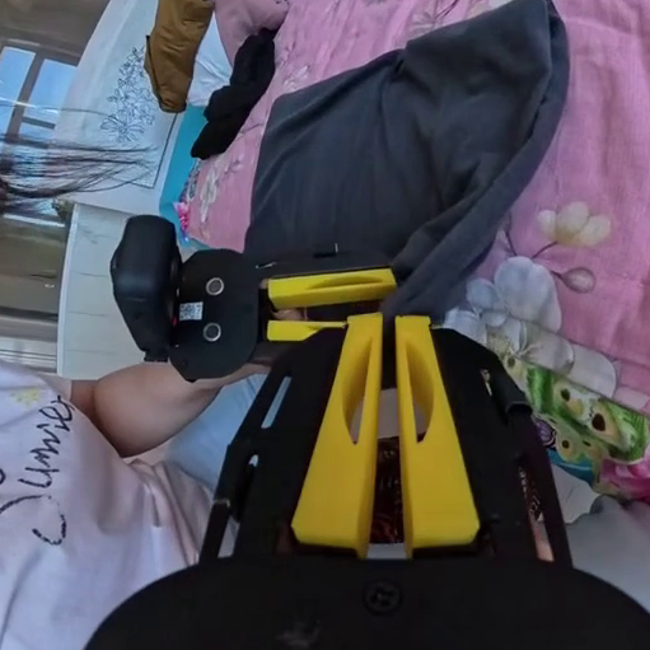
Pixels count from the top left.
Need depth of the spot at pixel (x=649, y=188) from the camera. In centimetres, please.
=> It's roughly 12.1 centimetres from the lens.
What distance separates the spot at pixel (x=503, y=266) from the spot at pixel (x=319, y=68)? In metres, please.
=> approx 0.408 metres
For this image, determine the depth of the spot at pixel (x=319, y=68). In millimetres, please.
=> Roughly 419 millimetres.
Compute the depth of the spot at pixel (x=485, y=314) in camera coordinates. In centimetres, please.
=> It's 21.3 centimetres away.
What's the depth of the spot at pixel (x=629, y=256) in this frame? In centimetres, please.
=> Looks like 13.3 centimetres.
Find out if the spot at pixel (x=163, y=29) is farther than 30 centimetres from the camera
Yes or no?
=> Yes
